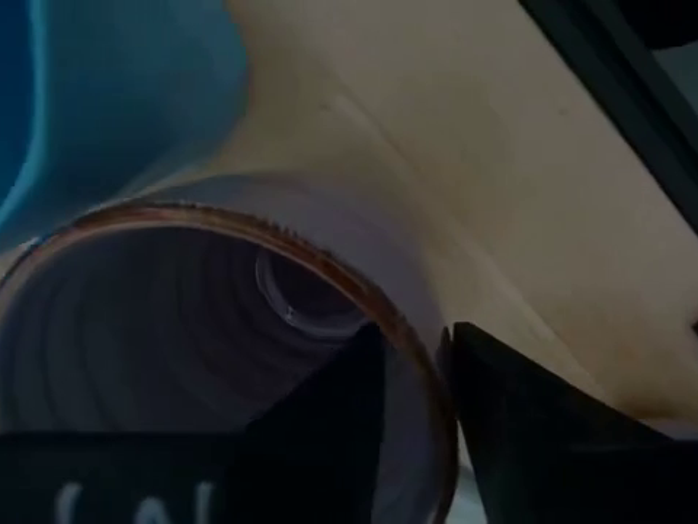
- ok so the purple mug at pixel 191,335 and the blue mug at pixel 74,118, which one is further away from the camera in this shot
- The purple mug
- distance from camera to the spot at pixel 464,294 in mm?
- Approximately 177 millimetres
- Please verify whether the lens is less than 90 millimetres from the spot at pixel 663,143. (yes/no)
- No
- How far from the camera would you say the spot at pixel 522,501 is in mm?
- Approximately 67 millimetres
